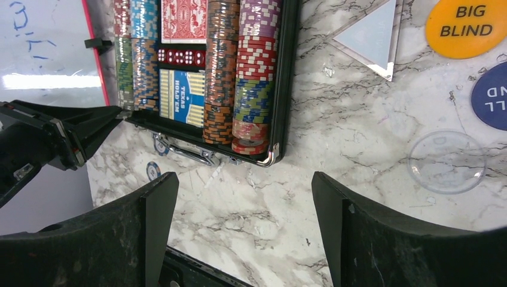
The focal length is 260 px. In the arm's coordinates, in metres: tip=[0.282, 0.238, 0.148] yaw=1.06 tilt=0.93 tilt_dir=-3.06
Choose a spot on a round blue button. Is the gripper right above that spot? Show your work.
Round blue button: pixel (490, 89)
Spot straight below the gripper: (332, 147)
Offset right in the picture ≈ 0.112 m
Offset up in the picture ≈ 0.050 m
Picture right, in the arm's axes = (cos(yaw), sin(yaw)) = (cos(1.06), sin(1.06)) = (0.489, 0.872)
Picture up, in the arm's axes = (-sin(yaw), cos(yaw)) = (-0.872, 0.489)
Move = offset right · picture right + offset up · picture up = 0.112 · (0.489, 0.872) + 0.050 · (-0.872, 0.489) = (0.011, 0.122) m
Target = tip + move = (0.282, 0.238) + (0.011, 0.122) = (0.293, 0.360) m
Length of the move = √(0.011² + 0.122²) = 0.122 m
Lined up (within 0.02 m)? 0.122 ≥ 0.02, so no
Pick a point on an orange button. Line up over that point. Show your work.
Orange button: pixel (467, 22)
Spot straight below the gripper: (332, 147)
Offset right in the picture ≈ 0.096 m
Offset up in the picture ≈ 0.097 m
Picture right, in the arm's axes = (cos(yaw), sin(yaw)) = (cos(1.06), sin(1.06)) = (0.489, 0.872)
Picture up, in the arm's axes = (-sin(yaw), cos(yaw)) = (-0.872, 0.489)
Move = offset right · picture right + offset up · picture up = 0.096 · (0.489, 0.872) + 0.097 · (-0.872, 0.489) = (-0.038, 0.131) m
Target = tip + move = (0.282, 0.238) + (-0.038, 0.131) = (0.244, 0.369) m
Length of the move = √((-0.038)² + 0.131²) = 0.136 m
Already lined up (within 0.02 m)? 0.136 ≥ 0.02, so no
